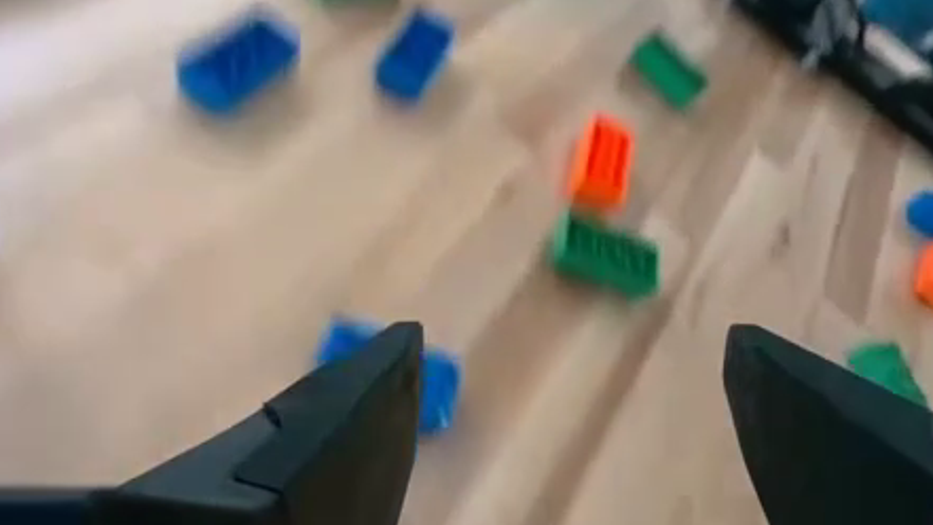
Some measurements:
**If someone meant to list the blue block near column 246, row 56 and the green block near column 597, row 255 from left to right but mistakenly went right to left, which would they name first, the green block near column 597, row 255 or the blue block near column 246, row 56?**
the green block

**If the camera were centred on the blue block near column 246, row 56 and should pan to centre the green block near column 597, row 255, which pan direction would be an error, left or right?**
left

